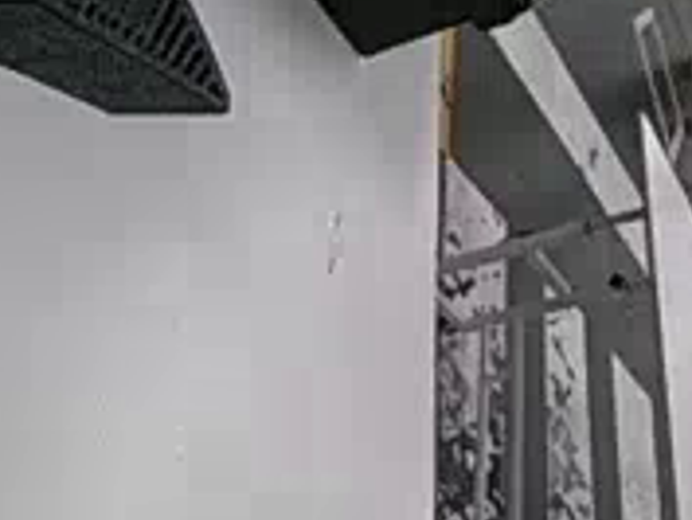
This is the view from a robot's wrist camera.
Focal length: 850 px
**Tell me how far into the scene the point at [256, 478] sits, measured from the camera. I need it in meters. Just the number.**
0.489

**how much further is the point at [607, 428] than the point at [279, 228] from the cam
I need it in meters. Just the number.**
2.739

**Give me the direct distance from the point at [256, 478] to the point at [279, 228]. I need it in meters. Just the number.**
0.166

